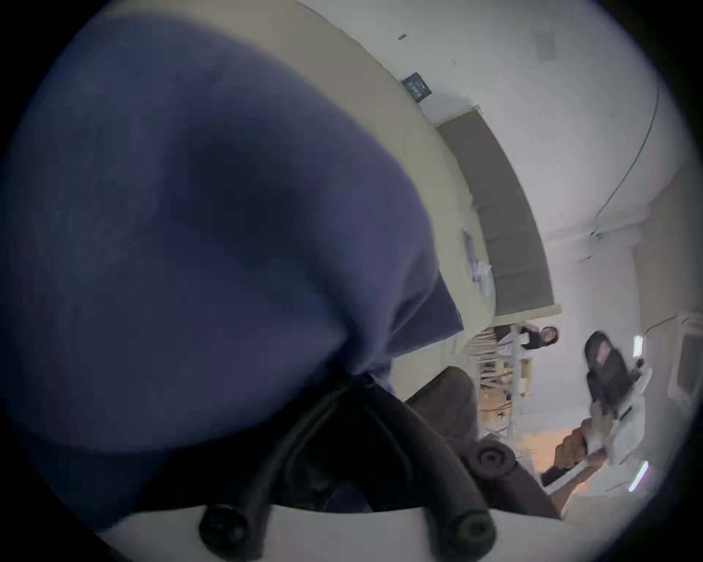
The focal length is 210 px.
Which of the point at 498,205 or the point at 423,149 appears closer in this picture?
the point at 423,149

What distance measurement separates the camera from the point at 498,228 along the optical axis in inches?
29.41

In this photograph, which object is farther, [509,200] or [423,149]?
[509,200]

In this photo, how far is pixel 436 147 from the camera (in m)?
0.592

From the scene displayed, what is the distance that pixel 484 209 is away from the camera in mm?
786

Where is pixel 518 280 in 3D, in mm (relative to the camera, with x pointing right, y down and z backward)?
(701, -6, -694)

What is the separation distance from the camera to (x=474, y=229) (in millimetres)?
690

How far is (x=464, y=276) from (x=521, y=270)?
1.637ft

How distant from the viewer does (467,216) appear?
2.119 feet

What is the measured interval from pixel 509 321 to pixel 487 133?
963mm

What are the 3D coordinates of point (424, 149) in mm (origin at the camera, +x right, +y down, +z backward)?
(188, -345, -448)

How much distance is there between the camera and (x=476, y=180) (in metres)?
0.810

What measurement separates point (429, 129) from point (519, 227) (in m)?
0.561

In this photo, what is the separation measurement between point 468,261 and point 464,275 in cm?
8.7

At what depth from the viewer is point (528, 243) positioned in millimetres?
662

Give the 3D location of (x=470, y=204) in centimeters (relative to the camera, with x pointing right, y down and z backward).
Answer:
(48.9, -32.0, -73.3)

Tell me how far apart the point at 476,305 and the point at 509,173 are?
2.340ft

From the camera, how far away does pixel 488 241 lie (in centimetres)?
77.5

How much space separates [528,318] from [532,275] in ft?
0.619

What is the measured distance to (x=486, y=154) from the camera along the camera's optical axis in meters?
0.772
